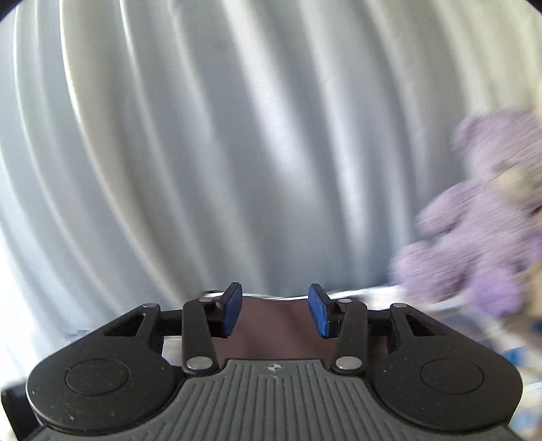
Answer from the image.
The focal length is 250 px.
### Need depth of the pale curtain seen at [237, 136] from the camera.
0.427m

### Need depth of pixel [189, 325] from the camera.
0.074m

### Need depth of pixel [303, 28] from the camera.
0.332m

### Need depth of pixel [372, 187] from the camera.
0.459m

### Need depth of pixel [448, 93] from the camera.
0.358m

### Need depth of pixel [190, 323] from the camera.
0.075m

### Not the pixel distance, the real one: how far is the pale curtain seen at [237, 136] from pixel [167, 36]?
0.249m

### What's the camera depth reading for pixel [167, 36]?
0.330m

